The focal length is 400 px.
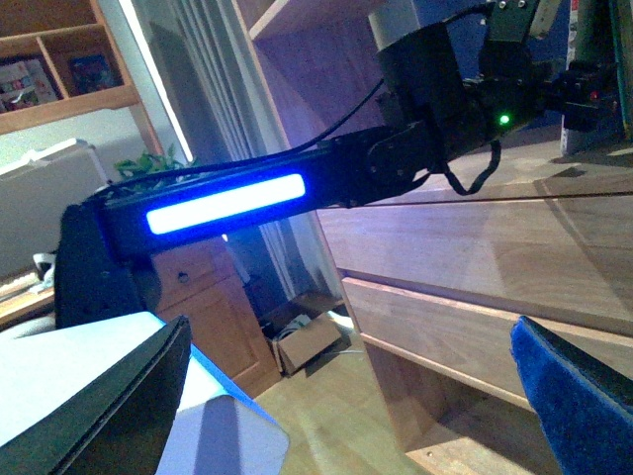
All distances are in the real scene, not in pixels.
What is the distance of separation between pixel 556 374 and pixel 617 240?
0.361 meters

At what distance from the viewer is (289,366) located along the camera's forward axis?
1638mm

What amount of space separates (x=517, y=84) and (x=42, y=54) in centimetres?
159.9

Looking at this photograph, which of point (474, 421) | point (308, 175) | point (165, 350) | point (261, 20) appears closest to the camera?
point (165, 350)

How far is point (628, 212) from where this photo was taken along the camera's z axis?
13.60 inches

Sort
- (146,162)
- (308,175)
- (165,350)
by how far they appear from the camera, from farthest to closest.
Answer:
(146,162) > (308,175) > (165,350)

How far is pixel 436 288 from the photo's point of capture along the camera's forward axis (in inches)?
23.86

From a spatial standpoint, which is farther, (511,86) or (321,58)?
(321,58)

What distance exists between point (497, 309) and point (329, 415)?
3.170 feet

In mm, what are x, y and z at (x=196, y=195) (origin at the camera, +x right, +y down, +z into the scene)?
(-92, -35, 302)

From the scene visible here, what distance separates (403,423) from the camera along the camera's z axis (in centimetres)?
98.3

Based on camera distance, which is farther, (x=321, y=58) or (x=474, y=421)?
(x=474, y=421)

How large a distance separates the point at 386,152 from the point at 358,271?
0.468 meters

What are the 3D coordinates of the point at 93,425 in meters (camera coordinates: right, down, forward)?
(-0.036, 0.030, 0.064)

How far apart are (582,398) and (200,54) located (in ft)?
5.995

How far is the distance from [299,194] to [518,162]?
0.333 meters

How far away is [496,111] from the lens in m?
0.343

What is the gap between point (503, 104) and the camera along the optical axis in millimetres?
344

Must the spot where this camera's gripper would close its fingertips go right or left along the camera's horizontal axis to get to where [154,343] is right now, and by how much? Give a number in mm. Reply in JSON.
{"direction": "left", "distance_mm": 43}

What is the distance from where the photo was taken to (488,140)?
1.159 feet

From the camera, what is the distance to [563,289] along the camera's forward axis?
43.0 centimetres

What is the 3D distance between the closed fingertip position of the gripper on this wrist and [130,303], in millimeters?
265

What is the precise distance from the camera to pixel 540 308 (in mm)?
467

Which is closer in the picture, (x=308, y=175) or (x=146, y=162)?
(x=308, y=175)

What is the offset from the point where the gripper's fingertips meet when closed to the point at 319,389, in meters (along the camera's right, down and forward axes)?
(0.007, 0.537, 1.388)

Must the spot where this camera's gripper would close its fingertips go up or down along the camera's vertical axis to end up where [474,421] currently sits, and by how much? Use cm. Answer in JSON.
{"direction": "down", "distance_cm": 44.0}

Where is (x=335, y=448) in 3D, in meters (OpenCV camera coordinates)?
(0.059, 0.624, 1.179)
